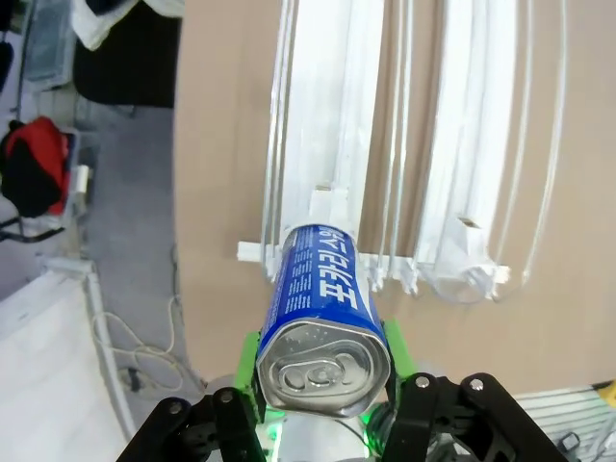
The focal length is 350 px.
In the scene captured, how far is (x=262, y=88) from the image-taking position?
0.827 ft

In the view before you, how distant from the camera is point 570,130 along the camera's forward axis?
24.8 centimetres

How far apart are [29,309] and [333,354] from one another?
148.2cm

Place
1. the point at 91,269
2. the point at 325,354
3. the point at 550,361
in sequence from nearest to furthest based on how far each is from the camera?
1. the point at 325,354
2. the point at 550,361
3. the point at 91,269

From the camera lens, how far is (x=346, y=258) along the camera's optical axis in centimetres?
16.4

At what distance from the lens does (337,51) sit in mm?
236

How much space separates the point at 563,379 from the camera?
34.7 centimetres

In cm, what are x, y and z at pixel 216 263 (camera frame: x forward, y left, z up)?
(30.6, 9.0, -1.3)

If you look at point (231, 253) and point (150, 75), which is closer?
point (231, 253)

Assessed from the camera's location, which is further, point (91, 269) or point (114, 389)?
point (114, 389)

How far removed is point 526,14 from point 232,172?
0.30m

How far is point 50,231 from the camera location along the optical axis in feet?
3.89

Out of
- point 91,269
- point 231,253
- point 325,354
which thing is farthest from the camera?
point 91,269

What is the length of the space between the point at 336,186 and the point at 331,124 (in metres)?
0.05

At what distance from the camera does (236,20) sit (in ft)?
0.76

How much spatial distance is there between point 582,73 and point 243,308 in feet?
1.32

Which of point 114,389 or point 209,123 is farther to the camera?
point 114,389

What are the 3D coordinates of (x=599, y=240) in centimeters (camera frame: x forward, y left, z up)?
(28.3, -30.2, 1.0)

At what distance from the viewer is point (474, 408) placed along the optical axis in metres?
0.09

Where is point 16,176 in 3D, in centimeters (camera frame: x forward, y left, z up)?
(91.8, 109.0, 26.5)

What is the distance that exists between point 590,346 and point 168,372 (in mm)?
1588

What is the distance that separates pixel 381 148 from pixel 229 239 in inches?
5.89

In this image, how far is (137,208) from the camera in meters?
1.23
